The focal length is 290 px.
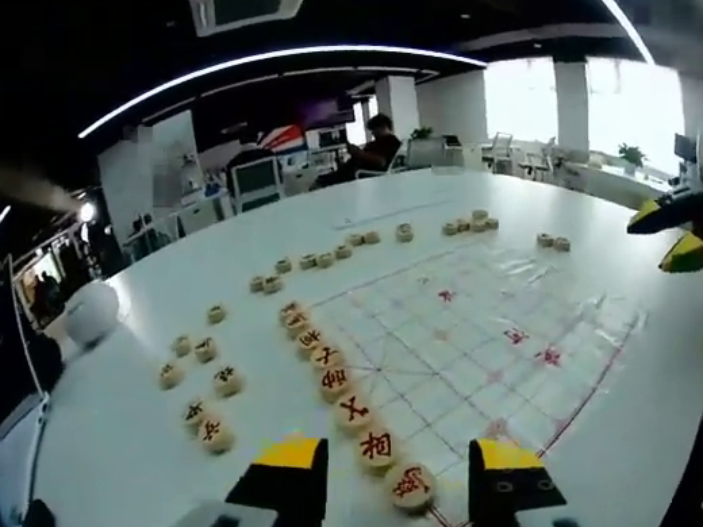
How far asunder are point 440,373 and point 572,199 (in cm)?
69.5

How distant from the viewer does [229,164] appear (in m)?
2.41

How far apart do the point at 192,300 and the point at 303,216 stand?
0.37 meters

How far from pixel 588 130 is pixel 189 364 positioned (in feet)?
16.77

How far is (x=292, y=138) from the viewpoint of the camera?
18.476 ft

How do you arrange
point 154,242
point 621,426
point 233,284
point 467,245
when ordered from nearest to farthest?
1. point 621,426
2. point 467,245
3. point 233,284
4. point 154,242

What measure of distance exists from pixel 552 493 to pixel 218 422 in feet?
0.65

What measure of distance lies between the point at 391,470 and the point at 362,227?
1.437 ft

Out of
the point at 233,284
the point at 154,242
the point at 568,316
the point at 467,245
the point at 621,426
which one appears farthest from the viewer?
the point at 154,242

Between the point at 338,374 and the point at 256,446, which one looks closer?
the point at 256,446

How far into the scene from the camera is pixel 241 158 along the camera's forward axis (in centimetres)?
242.0

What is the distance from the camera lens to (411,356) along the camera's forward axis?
0.20m

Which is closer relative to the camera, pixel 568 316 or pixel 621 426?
pixel 621 426

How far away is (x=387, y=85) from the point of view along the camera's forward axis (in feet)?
17.87

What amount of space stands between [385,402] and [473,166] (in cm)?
431.6

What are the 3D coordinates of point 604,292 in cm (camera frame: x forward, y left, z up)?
(21.8, -27.3, -1.8)

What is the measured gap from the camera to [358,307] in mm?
281

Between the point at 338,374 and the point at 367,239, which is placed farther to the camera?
the point at 367,239

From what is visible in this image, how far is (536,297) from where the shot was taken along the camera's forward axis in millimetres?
238

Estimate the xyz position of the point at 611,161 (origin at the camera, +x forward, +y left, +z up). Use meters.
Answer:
(2.724, -3.712, 1.795)

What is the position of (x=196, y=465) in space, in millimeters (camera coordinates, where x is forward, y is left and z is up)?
(141, 116, -132)

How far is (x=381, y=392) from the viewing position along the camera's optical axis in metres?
0.18

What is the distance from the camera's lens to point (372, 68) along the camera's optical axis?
4693mm
